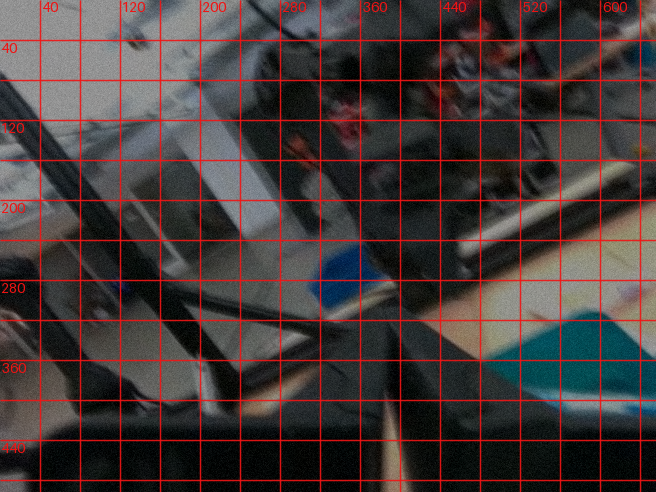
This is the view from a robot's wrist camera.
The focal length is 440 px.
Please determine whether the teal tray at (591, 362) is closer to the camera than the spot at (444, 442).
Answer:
No
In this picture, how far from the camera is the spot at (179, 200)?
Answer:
It's about 5378 millimetres away.
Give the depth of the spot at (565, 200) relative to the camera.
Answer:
Depth: 712 millimetres.
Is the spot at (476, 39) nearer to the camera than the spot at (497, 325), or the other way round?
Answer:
The spot at (497, 325), I think.
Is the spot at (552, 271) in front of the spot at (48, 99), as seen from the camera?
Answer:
Yes
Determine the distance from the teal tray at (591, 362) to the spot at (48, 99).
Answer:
It's about 4999 millimetres.
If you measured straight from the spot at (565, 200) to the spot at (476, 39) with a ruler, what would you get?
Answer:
That's roughly 1546 millimetres.
